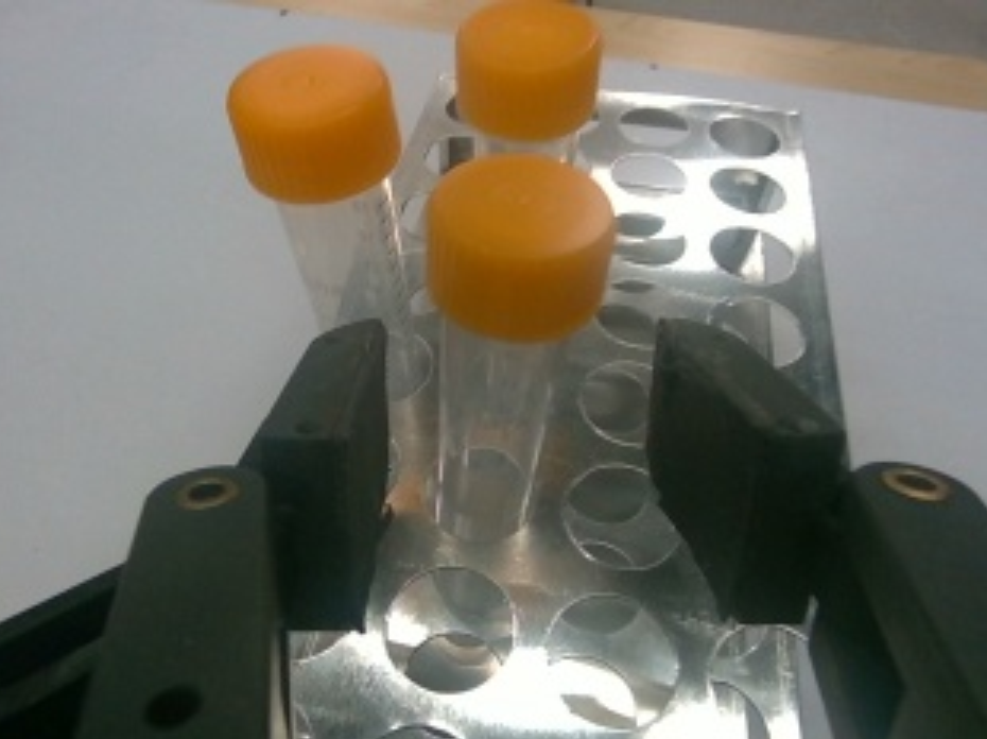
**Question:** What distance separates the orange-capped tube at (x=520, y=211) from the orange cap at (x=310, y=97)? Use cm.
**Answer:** about 3.6 centimetres

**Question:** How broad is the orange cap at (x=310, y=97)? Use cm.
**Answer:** about 2.0 centimetres

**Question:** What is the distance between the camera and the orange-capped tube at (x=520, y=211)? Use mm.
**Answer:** about 66 millimetres

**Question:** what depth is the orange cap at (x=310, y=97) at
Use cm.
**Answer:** about 8.4 centimetres

